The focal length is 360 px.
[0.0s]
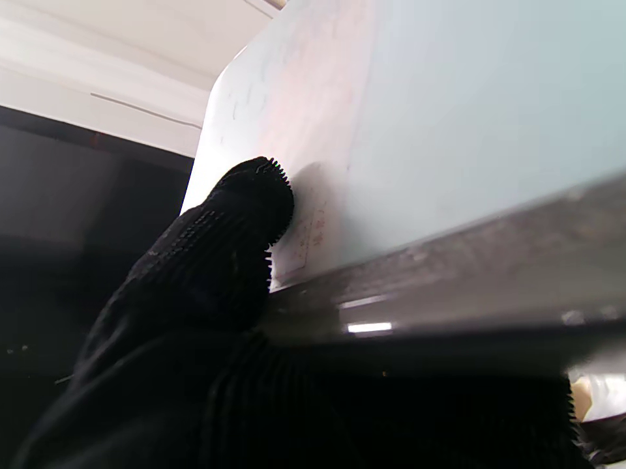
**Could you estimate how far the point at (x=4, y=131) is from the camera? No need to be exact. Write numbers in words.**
One hundred seventy-four centimetres

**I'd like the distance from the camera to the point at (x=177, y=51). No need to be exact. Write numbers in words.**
Sixty-five centimetres

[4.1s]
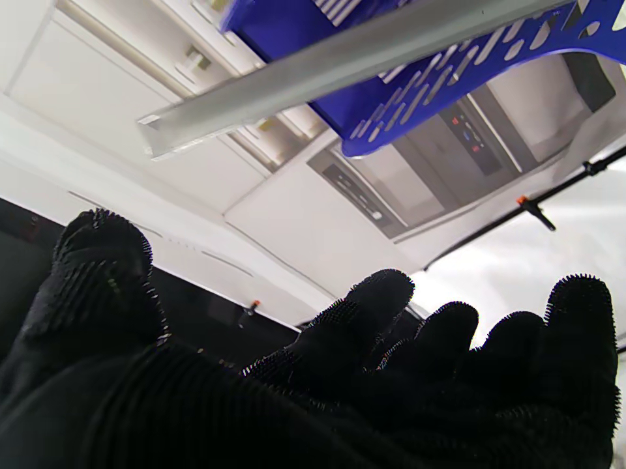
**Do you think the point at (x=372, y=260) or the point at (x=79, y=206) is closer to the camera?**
The point at (x=79, y=206)

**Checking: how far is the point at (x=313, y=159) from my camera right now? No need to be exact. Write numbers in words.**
Seventy-nine centimetres

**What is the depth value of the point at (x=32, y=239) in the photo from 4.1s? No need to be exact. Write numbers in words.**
One hundred ninety-two centimetres

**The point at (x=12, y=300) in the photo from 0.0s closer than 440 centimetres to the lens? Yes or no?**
Yes

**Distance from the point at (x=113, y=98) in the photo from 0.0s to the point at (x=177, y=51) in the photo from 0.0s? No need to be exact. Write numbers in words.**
Eighteen centimetres

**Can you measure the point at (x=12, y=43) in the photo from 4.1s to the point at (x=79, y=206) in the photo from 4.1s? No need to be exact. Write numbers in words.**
Thirty-five centimetres

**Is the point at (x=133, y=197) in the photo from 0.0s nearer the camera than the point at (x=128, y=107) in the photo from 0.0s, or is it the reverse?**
The point at (x=128, y=107) in the photo from 0.0s

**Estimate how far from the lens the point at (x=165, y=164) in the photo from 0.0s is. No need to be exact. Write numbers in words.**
Two hundred thirteen centimetres

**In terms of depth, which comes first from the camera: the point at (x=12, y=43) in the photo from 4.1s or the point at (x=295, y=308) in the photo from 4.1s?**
The point at (x=12, y=43) in the photo from 4.1s

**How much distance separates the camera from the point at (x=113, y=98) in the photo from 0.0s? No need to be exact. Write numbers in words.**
Seventy-two centimetres

